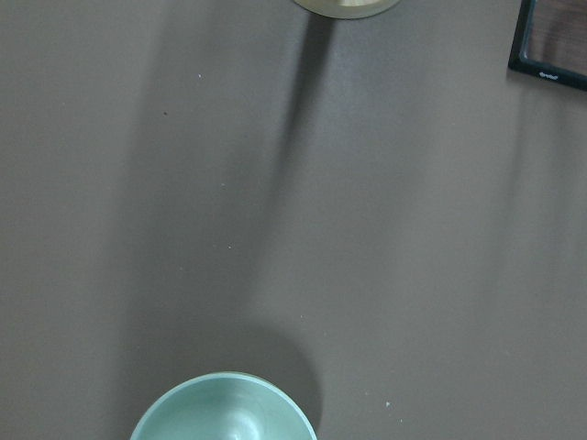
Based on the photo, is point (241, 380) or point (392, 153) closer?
point (241, 380)

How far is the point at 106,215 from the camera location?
0.355m

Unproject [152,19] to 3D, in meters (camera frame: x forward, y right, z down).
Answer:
(0.371, -0.124, -0.175)

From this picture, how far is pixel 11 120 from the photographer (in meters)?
0.357

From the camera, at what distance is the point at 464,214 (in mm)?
371

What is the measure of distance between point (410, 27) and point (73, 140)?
31.1cm

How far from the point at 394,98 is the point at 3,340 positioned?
0.385 m

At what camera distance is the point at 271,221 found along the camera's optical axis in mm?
362

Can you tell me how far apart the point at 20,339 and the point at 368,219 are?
302 mm

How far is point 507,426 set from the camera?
14.03 inches

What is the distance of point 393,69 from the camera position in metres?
0.379

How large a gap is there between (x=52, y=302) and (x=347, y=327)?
243 mm

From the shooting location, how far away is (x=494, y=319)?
36.4cm

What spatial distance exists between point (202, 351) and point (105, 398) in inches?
3.31

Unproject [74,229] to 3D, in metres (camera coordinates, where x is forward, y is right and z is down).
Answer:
(0.352, -0.183, 0.009)

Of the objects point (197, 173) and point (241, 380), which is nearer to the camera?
point (241, 380)

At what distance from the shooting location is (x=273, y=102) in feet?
1.218

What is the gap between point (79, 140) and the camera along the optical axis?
35.9cm

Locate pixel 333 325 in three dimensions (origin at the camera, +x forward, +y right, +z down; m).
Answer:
(0.357, 0.033, 0.090)

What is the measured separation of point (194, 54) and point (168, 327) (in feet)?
0.772

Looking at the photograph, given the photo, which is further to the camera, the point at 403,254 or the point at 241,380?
the point at 403,254
